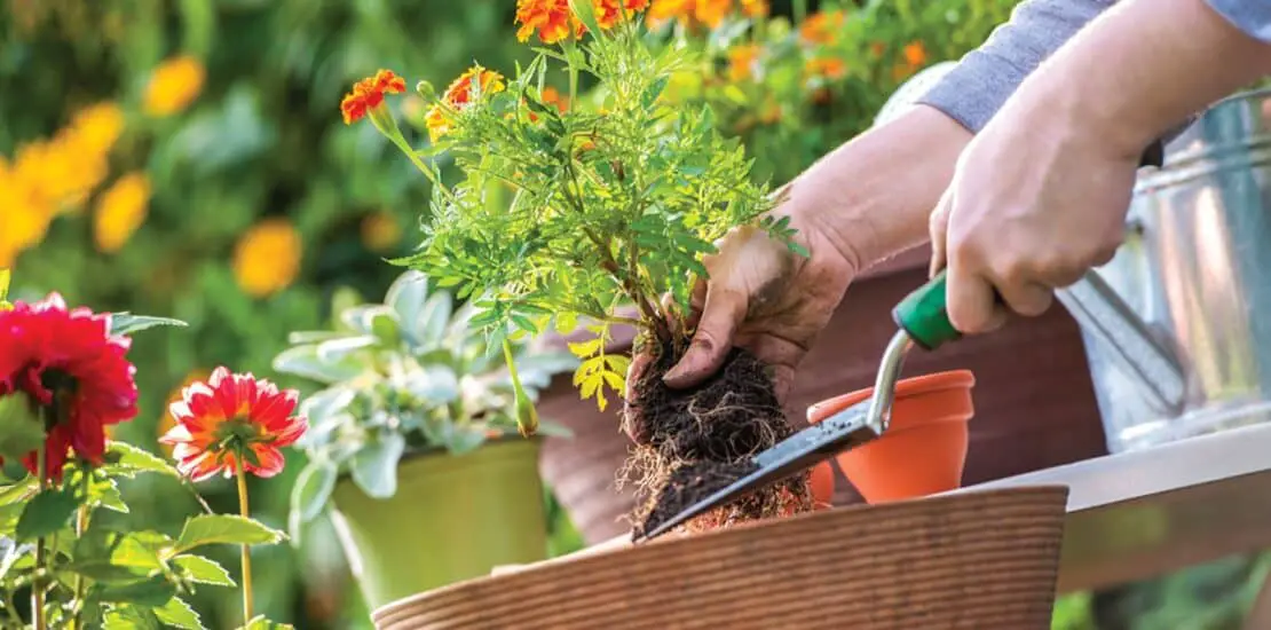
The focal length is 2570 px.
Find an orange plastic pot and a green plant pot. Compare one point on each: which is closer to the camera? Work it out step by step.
Orange plastic pot: pixel (910, 438), depth ~ 137.2 cm
Green plant pot: pixel (445, 519), depth ~ 203.8 cm
Comparison: 137.2 < 203.8
Closer: orange plastic pot
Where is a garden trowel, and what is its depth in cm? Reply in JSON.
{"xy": [929, 336], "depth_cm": 121.2}
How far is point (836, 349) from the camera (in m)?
1.715
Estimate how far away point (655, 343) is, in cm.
132.2
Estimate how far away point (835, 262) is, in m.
1.388
